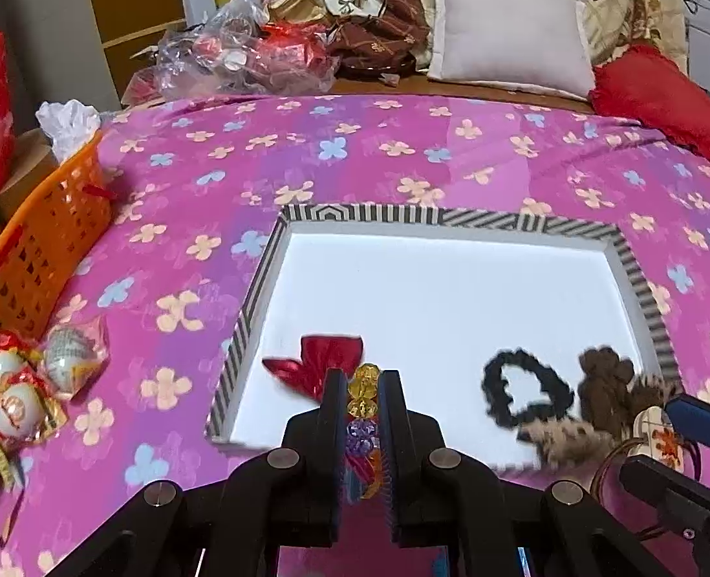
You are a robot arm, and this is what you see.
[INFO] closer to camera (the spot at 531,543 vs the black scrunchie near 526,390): The spot at 531,543.
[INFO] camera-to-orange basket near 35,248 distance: 0.309 m.
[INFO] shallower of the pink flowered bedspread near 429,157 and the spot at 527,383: The spot at 527,383.
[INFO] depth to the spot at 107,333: 0.312 m.
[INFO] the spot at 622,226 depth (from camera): 0.385 m.
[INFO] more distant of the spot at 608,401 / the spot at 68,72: The spot at 68,72.
